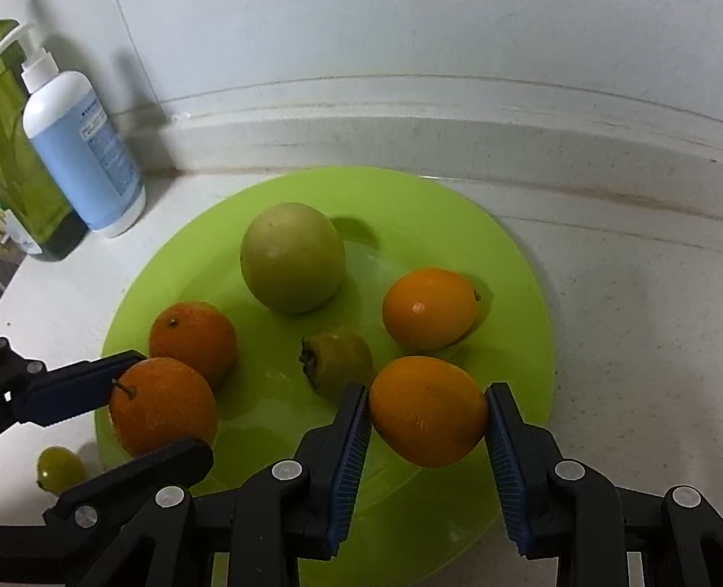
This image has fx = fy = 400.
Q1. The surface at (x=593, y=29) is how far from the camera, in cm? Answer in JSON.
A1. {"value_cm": 14.4}

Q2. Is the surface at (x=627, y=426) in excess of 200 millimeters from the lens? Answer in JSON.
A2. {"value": false}

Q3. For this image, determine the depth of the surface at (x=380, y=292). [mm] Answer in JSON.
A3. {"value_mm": 192}

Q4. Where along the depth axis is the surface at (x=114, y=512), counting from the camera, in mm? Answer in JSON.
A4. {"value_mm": 84}

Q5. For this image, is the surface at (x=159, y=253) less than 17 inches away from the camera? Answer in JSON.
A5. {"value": true}

